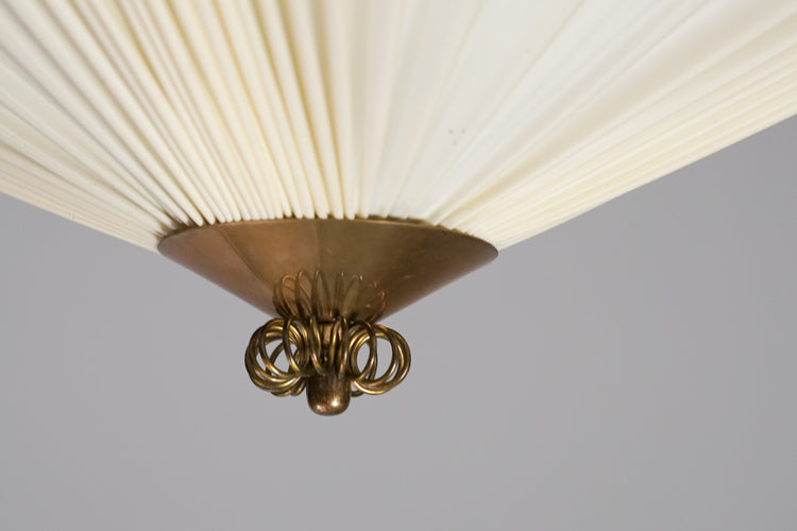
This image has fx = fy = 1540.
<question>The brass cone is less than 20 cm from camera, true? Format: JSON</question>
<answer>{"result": false}</answer>
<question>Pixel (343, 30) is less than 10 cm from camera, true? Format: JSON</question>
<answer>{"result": false}</answer>
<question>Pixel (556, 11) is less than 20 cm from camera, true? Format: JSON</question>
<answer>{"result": false}</answer>
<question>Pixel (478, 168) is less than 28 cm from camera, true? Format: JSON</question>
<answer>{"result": false}</answer>
